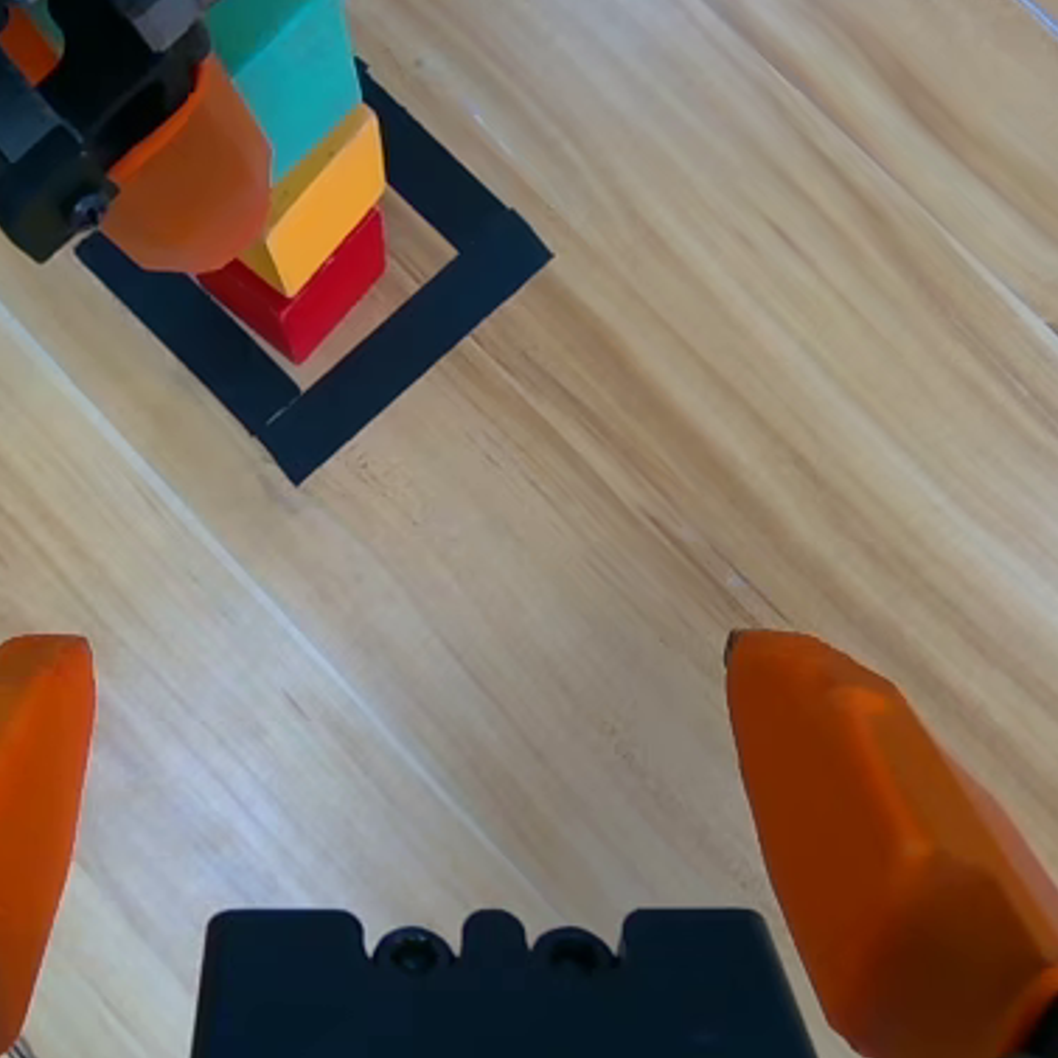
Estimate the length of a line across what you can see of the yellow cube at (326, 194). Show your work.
Physical size ≈ 4.3 cm
Edges: (256, 274), (379, 135)
Size in pixels = √((379 - 256)² + (274 - 135)²) = 186 px
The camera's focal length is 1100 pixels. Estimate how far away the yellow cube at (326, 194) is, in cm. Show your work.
Depth = focal length × physical size / size in pixels = 1100 × 4.3 / 186 = 25.4 cm
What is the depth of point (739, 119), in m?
0.325
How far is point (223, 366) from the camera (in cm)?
32.7
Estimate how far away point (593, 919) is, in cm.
30.4
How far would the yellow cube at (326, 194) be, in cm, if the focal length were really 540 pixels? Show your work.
Depth = focal length × physical size / size in pixels = 540 × 4.3 / 186 = 12.5 cm
